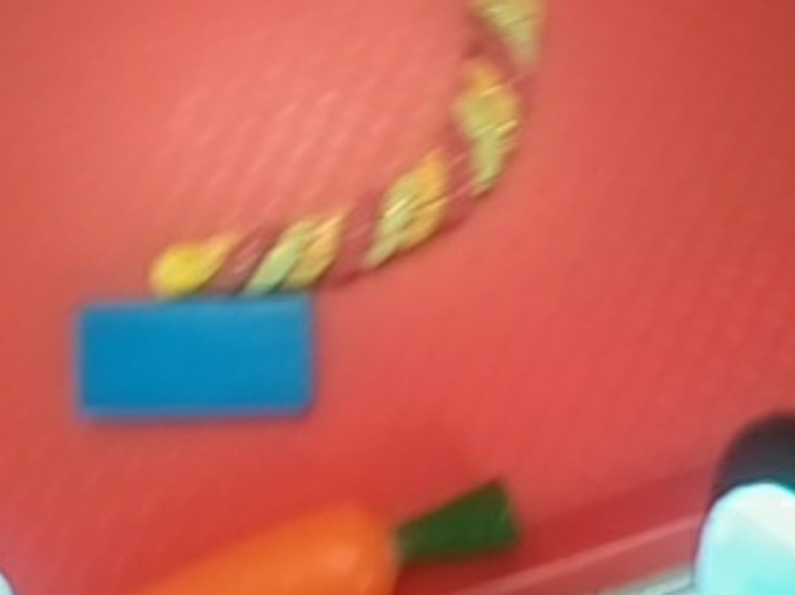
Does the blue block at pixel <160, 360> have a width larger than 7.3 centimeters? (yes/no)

no

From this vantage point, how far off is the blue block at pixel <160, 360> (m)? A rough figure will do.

In this image, the depth of the blue block at pixel <160, 360> is roughly 0.24 meters.

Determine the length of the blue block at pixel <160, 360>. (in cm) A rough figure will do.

The maximum extent of the blue block at pixel <160, 360> is roughly 6 centimeters.

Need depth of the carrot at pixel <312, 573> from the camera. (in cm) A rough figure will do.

The depth of the carrot at pixel <312, 573> is 23 centimeters.

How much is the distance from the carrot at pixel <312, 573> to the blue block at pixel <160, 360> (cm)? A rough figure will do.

The 3D distance between the carrot at pixel <312, 573> and the blue block at pixel <160, 360> comes to 7 centimeters.

